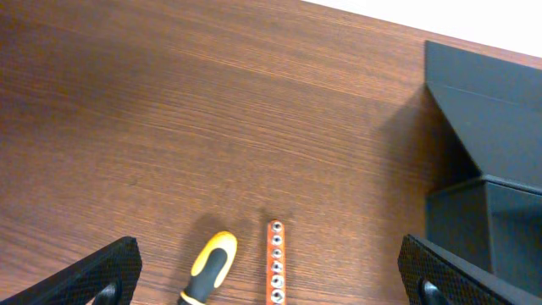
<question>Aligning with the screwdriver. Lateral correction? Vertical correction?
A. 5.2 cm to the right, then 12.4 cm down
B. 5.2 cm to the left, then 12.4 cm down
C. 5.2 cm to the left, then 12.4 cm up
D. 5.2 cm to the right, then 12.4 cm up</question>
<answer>B.</answer>
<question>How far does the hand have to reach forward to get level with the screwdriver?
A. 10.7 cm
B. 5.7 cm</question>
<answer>A.</answer>
